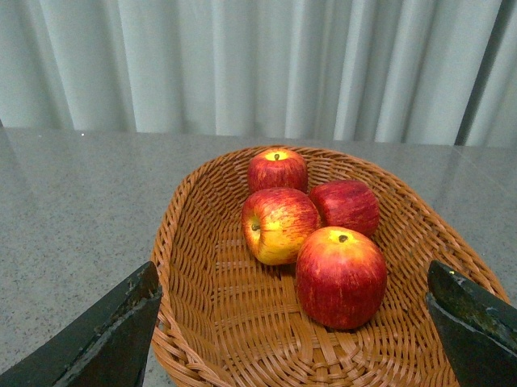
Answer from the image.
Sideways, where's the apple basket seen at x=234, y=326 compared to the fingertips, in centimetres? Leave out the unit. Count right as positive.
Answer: -2.7
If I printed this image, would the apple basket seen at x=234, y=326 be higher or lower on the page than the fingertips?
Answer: lower
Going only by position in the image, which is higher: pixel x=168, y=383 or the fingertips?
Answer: the fingertips
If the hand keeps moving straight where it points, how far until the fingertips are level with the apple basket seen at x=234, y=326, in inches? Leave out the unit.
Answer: 3.3
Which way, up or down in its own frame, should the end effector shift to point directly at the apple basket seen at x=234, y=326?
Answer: down
